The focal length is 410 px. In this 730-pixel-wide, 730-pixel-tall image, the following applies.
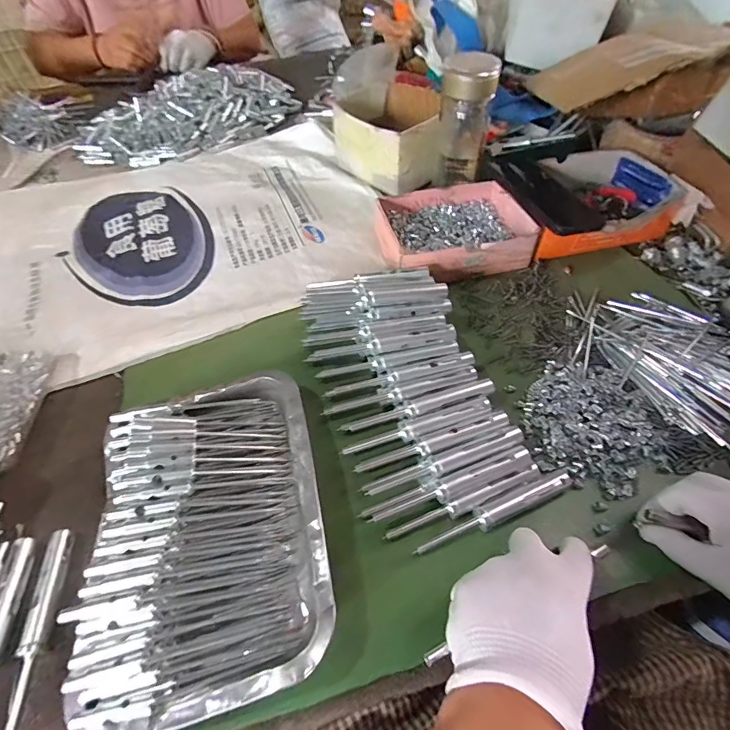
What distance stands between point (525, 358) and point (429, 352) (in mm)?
112

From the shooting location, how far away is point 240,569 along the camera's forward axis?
0.314 m

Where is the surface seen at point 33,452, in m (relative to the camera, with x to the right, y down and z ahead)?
(-0.328, 0.086, 0.406)

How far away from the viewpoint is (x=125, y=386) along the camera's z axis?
0.448m

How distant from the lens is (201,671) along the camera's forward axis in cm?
27.8

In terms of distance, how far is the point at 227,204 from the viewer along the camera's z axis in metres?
0.623

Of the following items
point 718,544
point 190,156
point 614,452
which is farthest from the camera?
point 190,156

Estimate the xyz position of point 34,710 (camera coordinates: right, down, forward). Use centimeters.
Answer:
(-23.5, 24.5, 29.1)

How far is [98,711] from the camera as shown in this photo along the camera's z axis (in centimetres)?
25.5

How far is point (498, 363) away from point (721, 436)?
208 mm

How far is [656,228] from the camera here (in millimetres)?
550

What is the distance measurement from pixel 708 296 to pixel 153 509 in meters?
0.630

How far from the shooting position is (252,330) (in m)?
0.476

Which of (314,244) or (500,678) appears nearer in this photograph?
(500,678)

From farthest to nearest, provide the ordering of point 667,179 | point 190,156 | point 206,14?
point 206,14 > point 190,156 > point 667,179

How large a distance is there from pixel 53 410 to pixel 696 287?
750mm

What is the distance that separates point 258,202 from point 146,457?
1.423 ft

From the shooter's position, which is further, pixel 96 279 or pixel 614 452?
pixel 96 279

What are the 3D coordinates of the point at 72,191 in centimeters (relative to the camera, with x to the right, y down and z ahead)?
(-47.0, -27.9, 65.9)

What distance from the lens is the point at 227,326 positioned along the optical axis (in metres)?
0.488

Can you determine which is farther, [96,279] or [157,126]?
[157,126]

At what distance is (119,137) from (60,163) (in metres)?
0.110

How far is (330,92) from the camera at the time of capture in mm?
796
